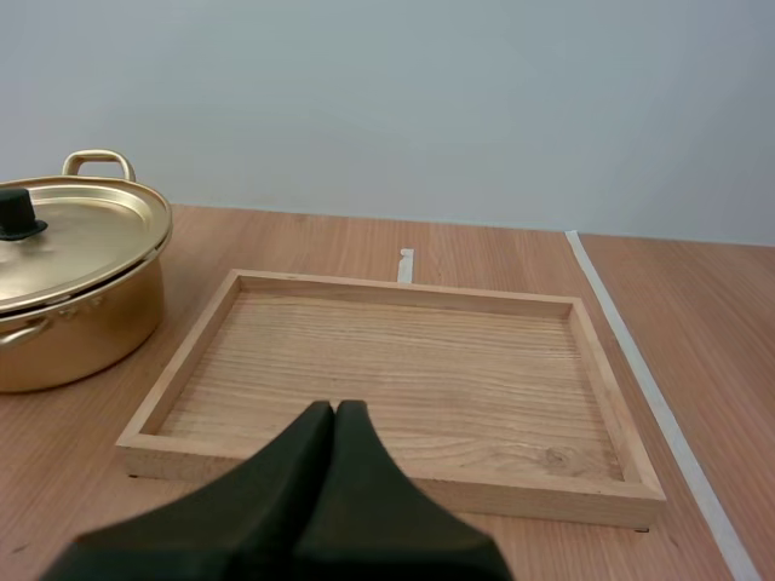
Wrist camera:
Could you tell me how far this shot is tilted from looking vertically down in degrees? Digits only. 55
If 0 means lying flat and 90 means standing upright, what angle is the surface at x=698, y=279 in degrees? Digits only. 0
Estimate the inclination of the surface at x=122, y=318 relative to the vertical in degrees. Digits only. 14
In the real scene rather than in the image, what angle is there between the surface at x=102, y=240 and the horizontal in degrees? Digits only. 10
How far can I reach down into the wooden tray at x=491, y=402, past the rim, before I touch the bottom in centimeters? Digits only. 1.6
